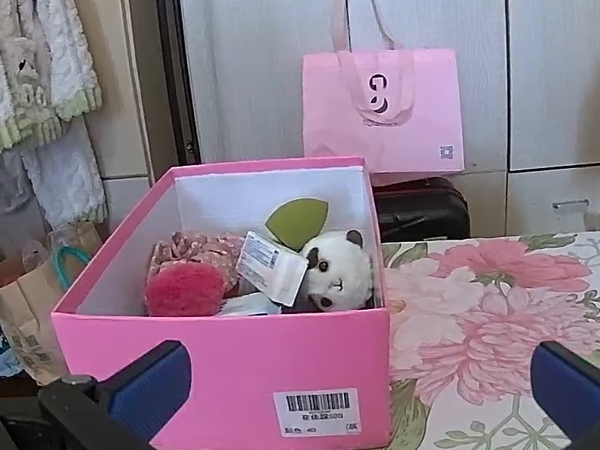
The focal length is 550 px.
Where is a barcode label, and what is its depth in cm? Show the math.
Position in the image: (318, 405)
Opposite edges: (276, 415), (359, 412)
Size in the image = √((359 − 276)² + (415 − 412)²) = 83 px
True size ≈ 5.0 cm
Depth = focal length × true size / size in the image = 550 × 5.0 / 83 = 33.1 cm
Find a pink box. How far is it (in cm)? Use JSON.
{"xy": [233, 346], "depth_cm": 29.0}
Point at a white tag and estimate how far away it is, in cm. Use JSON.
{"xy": [271, 264], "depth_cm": 44.2}
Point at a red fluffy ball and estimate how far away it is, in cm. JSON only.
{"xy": [185, 290], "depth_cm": 39.9}
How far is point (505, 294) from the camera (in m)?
0.50
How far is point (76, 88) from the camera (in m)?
1.06
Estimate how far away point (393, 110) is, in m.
1.06
